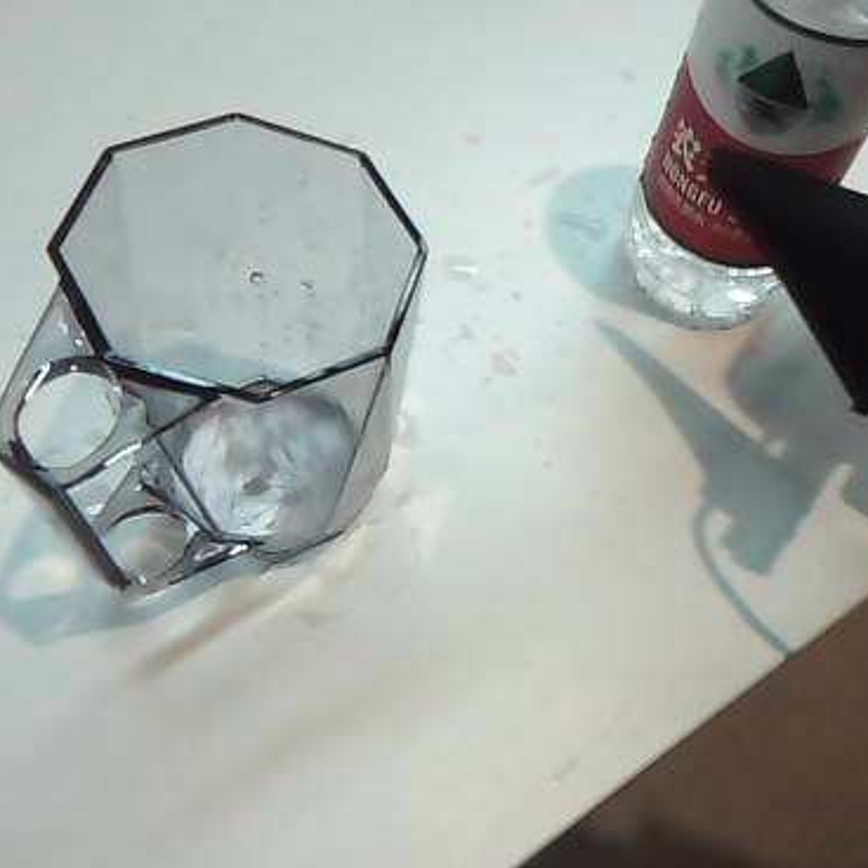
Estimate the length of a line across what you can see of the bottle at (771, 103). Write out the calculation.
True size ≈ 5.8 cm
Endpoints: (685, 54), (855, 151)
Apparent size = √((855 - 685)² + (151 - 54)²) = 196 px
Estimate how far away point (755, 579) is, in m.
0.349
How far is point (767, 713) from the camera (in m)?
1.155
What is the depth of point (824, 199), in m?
0.299
